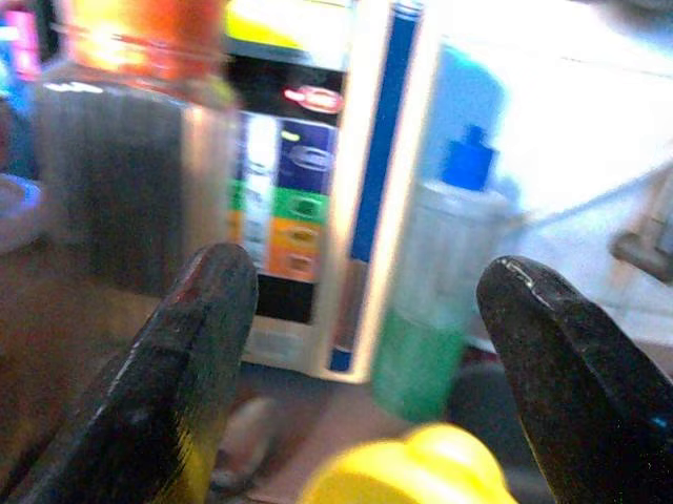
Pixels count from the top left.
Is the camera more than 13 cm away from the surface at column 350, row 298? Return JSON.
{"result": true}
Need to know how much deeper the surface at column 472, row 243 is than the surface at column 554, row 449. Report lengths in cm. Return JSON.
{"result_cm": 19.0}
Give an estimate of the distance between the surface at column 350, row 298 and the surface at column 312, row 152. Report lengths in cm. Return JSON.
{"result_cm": 9.9}
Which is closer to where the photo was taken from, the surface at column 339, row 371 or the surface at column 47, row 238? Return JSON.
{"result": "surface at column 47, row 238"}
